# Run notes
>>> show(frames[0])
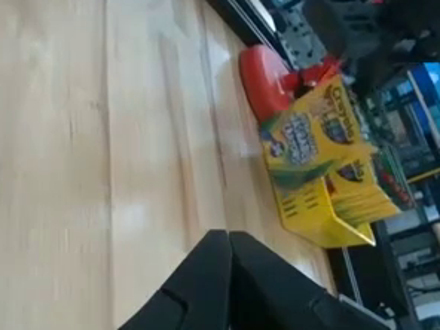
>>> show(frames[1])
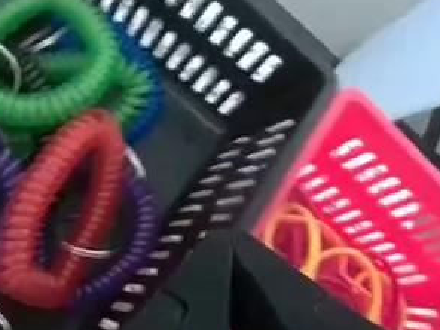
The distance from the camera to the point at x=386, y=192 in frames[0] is 49.4 centimeters.
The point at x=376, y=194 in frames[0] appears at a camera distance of 48.5 centimeters.
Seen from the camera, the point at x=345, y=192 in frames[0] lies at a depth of 48.0 centimeters.
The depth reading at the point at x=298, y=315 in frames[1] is 6.8 centimeters.
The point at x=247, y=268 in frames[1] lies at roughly 8.6 centimeters from the camera.
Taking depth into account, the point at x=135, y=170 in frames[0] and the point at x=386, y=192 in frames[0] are 29.1 centimeters apart.
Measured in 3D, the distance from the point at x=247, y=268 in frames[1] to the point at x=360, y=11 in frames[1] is 179.5 centimeters.
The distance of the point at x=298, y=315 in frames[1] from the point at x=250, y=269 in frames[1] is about 1.8 centimeters.
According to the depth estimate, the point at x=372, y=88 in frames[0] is 43.3 centimeters from the camera.
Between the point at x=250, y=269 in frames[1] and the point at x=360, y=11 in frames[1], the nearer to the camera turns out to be the point at x=250, y=269 in frames[1].
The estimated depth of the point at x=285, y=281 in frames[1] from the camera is 7.9 centimeters.
